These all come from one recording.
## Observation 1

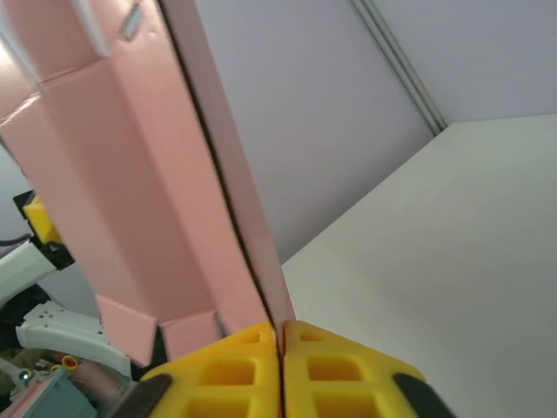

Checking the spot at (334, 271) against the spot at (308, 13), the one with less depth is the spot at (334, 271).
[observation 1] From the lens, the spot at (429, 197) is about 63.3 centimeters away.
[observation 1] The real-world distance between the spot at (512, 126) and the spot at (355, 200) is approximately 36.7 centimeters.
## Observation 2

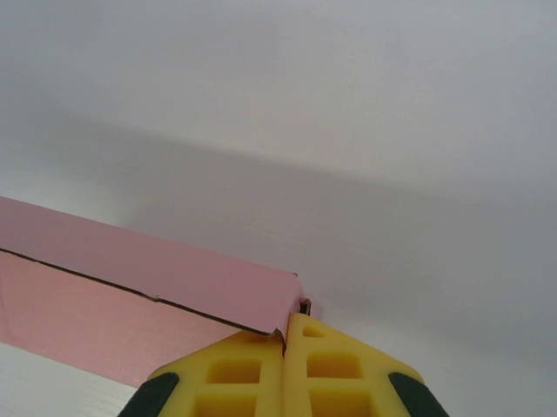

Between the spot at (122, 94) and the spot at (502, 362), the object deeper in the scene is the spot at (122, 94).
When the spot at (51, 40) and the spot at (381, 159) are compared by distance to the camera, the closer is the spot at (381, 159).
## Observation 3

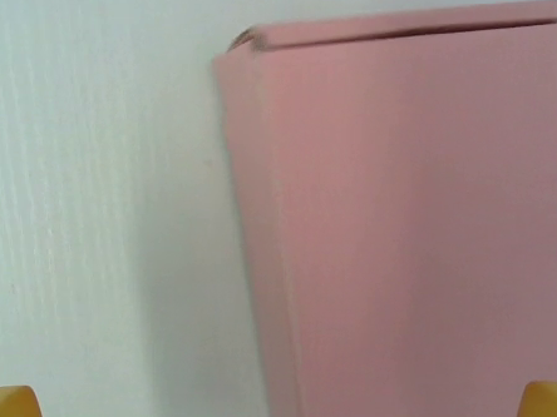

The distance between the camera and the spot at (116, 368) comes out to 16.4 centimeters.
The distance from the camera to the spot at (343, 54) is 12.0 centimeters.
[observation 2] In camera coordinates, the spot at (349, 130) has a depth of 23.2 centimeters.
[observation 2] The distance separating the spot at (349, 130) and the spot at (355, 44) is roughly 7.2 centimeters.
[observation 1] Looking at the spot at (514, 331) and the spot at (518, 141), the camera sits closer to the spot at (514, 331).
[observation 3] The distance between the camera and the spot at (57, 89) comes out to 14.9 centimeters.
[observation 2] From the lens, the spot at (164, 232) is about 23.2 centimeters away.
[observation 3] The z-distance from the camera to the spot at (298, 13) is 16.9 centimeters.
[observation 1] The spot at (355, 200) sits 87.6 centimeters from the camera.
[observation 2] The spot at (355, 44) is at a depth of 25.2 centimeters.
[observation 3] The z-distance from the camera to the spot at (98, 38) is 15.1 centimeters.
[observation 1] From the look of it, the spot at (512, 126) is 63.8 centimeters from the camera.
